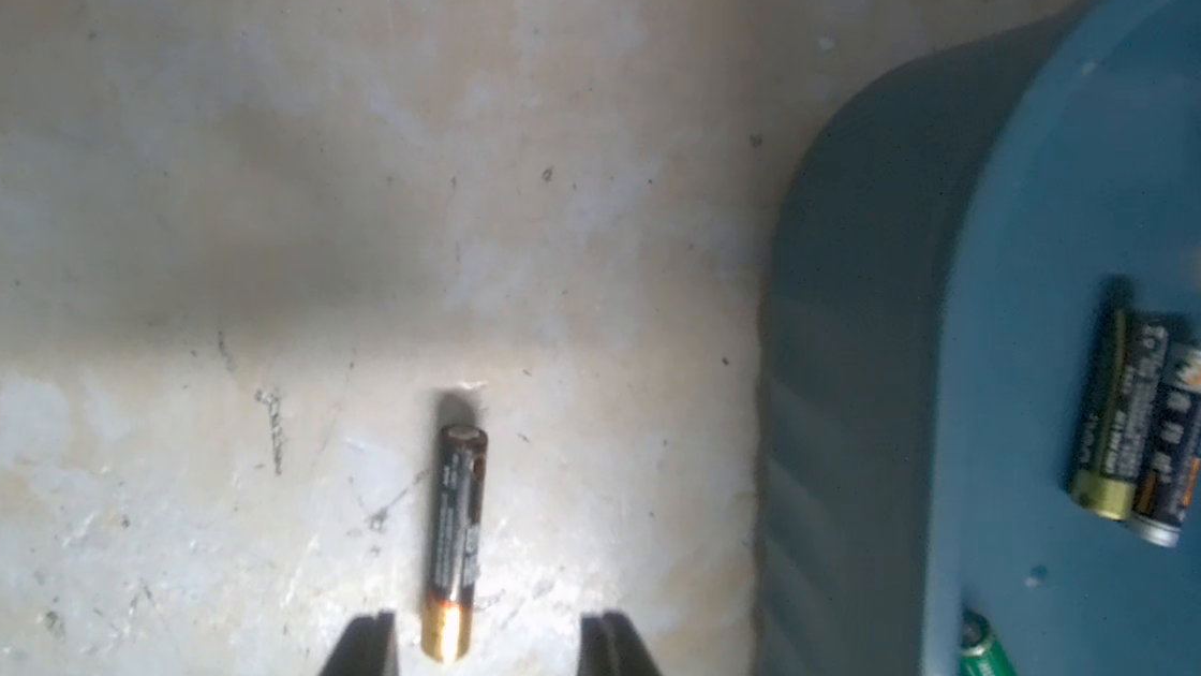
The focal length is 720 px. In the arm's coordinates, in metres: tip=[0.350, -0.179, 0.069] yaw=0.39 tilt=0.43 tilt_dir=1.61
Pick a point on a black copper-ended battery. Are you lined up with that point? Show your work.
Black copper-ended battery: pixel (463, 445)
Where the gripper would land: (471, 502)
Gap right in the picture ≈ -0.002 m
Gap up in the picture ≈ 0.011 m
Picture right, in the arm's axes = (cos(yaw), sin(yaw)) = (cos(0.39), sin(0.39)) = (0.925, 0.380)
Picture up, in the arm's axes = (-sin(yaw), cos(yaw)) = (-0.380, 0.925)
Move = gap right · picture right + gap up · picture up = -0.002 · (0.925, 0.380) + 0.011 · (-0.380, 0.925) = (-0.006, 0.009) m
Goal = tip + move = (0.350, -0.179) + (-0.006, 0.009) = (0.344, -0.170) m
Length of the move = √((-0.006)² + 0.009²) = 0.011 m
Lined up (within 0.02 m)? 0.011 < 0.02, so yes
